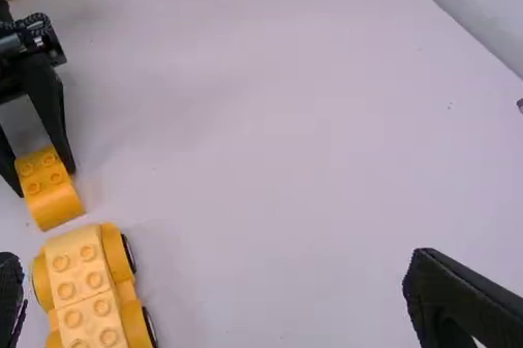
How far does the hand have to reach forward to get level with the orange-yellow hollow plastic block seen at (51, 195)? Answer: about 0.159 metres
